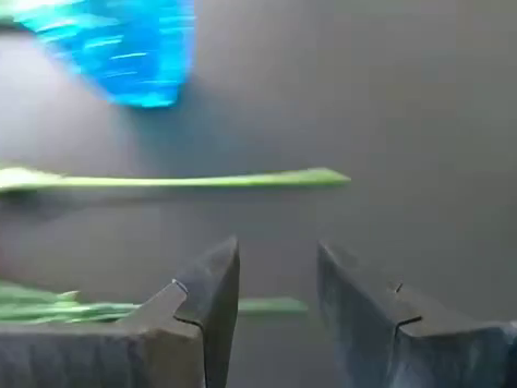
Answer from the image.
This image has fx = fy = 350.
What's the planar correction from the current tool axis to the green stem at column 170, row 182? left by 6.6 centimetres / down by 2.2 centimetres
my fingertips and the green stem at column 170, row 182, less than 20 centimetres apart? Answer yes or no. yes
